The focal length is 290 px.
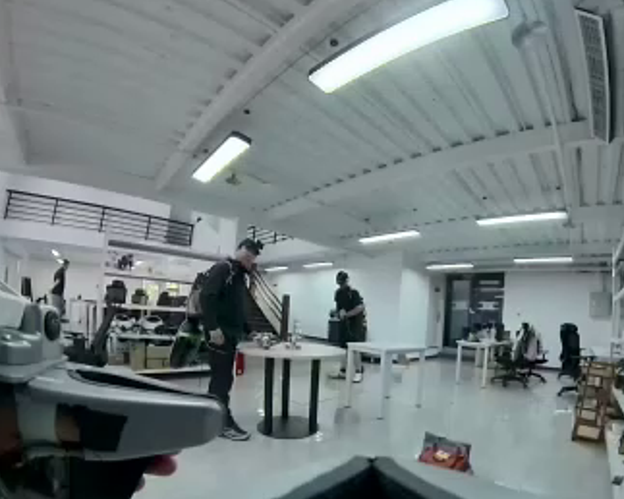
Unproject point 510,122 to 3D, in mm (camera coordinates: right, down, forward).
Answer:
(1704, -1235, 2207)

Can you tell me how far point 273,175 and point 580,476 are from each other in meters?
4.51

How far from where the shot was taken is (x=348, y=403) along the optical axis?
115.25 inches

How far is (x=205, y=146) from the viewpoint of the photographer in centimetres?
337.0

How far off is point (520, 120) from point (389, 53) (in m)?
1.54

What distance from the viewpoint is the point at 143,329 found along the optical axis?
3684 mm

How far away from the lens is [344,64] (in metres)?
1.63

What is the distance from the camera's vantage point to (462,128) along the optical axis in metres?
2.49

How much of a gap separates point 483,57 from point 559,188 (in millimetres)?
2350

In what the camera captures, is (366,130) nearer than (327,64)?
No

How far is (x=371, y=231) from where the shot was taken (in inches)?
211.63

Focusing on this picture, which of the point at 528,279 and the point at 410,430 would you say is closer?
the point at 410,430

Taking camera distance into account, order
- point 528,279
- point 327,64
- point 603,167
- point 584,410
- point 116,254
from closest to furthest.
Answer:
point 327,64
point 584,410
point 603,167
point 116,254
point 528,279

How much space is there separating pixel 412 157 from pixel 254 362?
4.47 meters

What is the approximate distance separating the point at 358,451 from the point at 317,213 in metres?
3.97

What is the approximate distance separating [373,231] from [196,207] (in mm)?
3058

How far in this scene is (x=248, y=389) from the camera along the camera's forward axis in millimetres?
3521

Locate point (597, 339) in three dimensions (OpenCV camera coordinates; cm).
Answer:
(535.2, 146.7, 363.8)

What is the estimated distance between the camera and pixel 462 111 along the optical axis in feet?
7.46

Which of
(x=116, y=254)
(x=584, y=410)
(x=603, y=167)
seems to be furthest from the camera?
(x=116, y=254)

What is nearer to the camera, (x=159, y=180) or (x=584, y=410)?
(x=584, y=410)

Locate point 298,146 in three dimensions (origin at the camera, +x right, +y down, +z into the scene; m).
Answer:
(-0.168, -1.143, 3.275)

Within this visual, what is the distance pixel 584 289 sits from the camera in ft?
13.09
